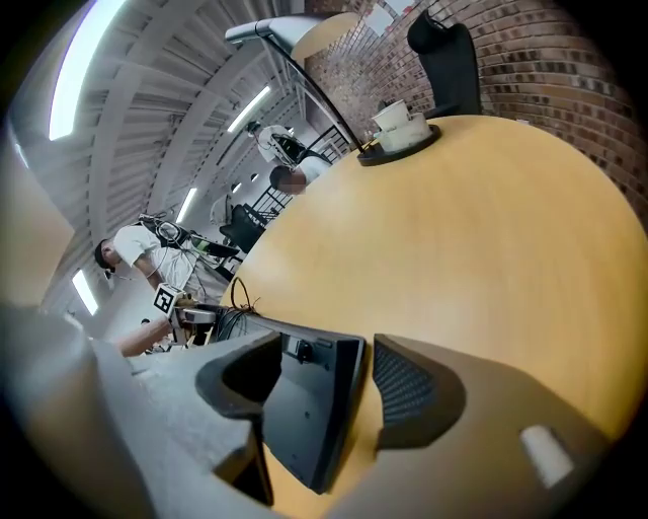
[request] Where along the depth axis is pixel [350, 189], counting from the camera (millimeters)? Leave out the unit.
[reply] 314
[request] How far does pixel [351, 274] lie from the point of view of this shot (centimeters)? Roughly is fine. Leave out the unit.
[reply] 16
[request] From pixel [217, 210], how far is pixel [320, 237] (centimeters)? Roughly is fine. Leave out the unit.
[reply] 220
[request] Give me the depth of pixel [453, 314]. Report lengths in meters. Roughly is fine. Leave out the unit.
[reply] 0.08
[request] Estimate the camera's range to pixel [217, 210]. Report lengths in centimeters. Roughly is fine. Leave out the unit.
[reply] 179
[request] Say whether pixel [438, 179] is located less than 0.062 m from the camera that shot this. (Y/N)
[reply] N
